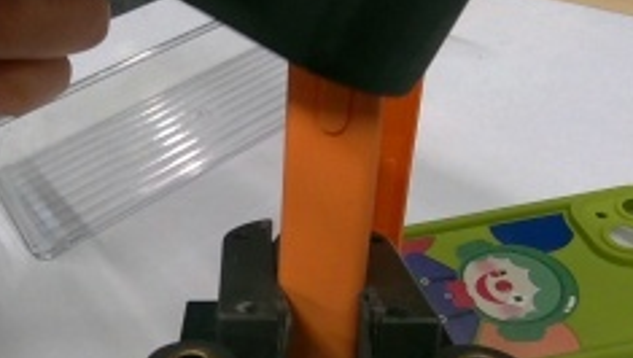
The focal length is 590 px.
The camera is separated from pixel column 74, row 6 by 15.0 cm.
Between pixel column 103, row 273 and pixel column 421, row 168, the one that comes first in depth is pixel column 103, row 273.
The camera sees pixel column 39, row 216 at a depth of 28.7 cm.
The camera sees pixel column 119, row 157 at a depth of 32.5 cm.
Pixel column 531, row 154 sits 29.4 cm from the camera.
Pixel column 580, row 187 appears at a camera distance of 27.3 cm.
